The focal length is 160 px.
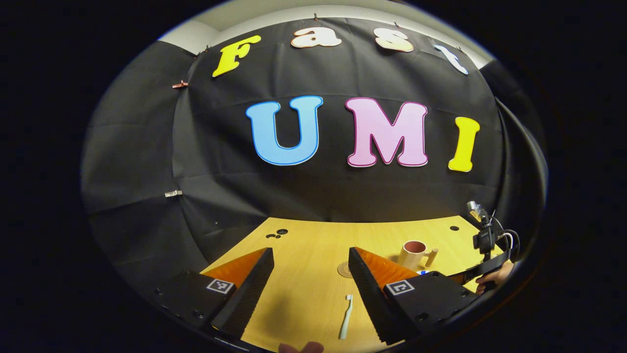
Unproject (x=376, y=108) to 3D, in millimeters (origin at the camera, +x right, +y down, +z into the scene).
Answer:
(244, -311, 513)

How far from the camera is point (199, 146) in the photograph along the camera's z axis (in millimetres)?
661

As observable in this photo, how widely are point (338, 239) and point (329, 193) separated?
9.03 inches

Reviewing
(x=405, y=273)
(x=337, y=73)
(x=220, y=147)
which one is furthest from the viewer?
(x=220, y=147)

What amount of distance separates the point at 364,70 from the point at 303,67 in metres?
0.253

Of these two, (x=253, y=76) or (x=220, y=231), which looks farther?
(x=220, y=231)

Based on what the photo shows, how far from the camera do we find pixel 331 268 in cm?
42.6

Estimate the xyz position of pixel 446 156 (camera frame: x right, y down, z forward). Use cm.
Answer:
(61.0, -12.2, 51.4)

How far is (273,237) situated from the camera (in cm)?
62.2

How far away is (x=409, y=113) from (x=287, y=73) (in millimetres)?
544

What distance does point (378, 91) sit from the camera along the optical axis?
1.614 feet

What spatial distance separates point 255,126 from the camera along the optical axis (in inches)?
23.68

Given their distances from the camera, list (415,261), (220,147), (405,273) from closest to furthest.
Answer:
(405,273) → (415,261) → (220,147)

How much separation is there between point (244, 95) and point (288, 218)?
0.734 metres

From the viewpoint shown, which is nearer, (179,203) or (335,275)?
(335,275)

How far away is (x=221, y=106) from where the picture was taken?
0.601 meters

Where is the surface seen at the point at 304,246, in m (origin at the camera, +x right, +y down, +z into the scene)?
(-0.032, 0.293, 0.558)

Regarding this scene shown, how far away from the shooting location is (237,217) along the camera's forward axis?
74.9 centimetres

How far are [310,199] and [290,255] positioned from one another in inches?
12.38

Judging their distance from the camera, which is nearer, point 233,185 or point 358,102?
point 358,102

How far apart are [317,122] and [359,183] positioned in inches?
12.84

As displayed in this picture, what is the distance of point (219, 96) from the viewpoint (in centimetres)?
58.8

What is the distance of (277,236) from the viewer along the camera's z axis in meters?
0.626
